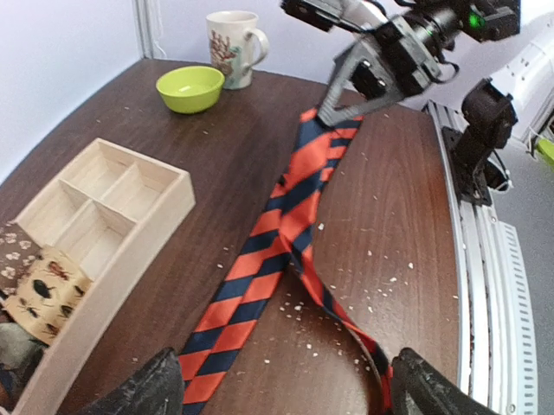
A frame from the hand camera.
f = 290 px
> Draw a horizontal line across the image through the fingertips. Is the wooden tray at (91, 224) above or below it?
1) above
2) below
1
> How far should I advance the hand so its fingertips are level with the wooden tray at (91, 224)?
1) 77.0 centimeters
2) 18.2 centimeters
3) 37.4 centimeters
2
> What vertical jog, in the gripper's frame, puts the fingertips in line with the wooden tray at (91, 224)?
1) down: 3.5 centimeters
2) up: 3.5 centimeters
1
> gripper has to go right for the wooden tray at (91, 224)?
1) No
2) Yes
1
